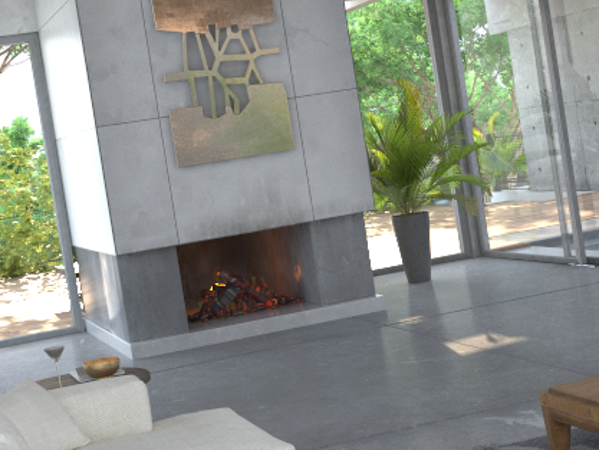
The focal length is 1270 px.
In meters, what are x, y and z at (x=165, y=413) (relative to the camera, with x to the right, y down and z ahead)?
(-0.76, 1.06, 7.18)

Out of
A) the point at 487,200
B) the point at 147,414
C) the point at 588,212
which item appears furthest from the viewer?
the point at 487,200

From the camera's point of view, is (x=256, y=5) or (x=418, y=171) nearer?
(x=256, y=5)

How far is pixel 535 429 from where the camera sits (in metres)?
5.71

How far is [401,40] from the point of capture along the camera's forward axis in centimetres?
1220

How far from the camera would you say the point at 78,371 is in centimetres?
616

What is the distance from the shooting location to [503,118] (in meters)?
11.5

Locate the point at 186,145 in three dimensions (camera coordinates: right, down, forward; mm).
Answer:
(-834, -580, 9297)

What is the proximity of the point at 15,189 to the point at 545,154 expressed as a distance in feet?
15.0

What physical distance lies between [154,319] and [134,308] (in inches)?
6.9

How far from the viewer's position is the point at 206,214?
9.40 metres

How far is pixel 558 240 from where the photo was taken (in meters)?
11.0

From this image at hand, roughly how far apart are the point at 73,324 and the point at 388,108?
360 cm

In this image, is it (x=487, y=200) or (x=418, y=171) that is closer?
(x=418, y=171)

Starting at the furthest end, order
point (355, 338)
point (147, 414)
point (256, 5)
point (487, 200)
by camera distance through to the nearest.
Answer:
point (487, 200) > point (256, 5) > point (355, 338) > point (147, 414)

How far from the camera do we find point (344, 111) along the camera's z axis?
973 cm

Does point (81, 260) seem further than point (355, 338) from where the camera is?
Yes

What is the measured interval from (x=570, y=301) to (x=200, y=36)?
10.7 feet

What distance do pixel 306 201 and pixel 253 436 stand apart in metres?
4.75

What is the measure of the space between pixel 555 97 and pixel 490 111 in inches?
46.2

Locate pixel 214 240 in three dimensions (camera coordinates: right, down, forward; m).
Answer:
(-0.77, 0.14, 11.58)

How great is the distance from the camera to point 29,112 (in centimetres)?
1107

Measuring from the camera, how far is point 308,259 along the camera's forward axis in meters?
9.96
